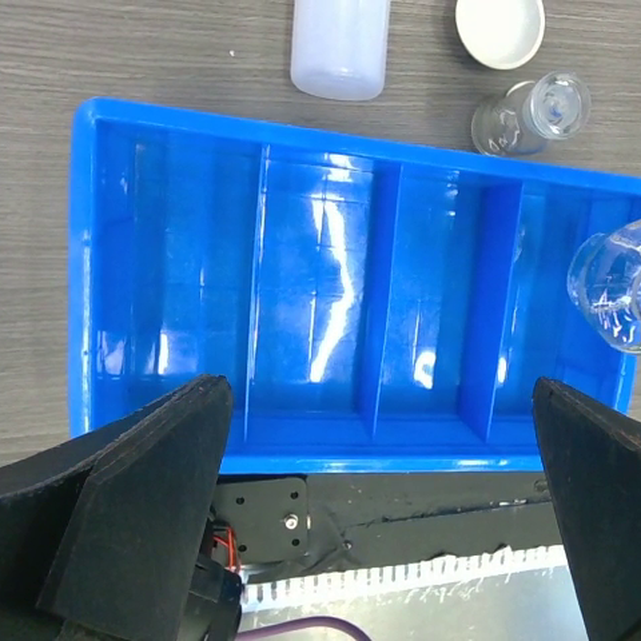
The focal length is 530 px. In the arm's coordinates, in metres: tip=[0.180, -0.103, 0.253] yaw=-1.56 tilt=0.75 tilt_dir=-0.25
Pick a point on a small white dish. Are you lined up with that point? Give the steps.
Small white dish: pixel (502, 32)
Where the gripper would land if it went straight down: (305, 297)
Offset right in the image ≈ 0.137 m
Offset up in the image ≈ 0.185 m
Image right, in the arm's axes = (cos(yaw), sin(yaw)) = (cos(-1.56), sin(-1.56)) = (0.011, -1.000)
Image up, in the arm's axes = (-sin(yaw), cos(yaw)) = (1.000, 0.011)
Move = offset right × image right + offset up × image up = 0.137 × (0.011, -1.000) + 0.185 × (1.000, 0.011) = (0.187, -0.135) m
Target = tip + move = (0.180, -0.103) + (0.187, -0.135) = (0.367, -0.238) m
Length of the move = √(0.187² + (-0.135)²) = 0.231 m
Lined up (within 0.02 m)? 0.231 ≥ 0.02, so no
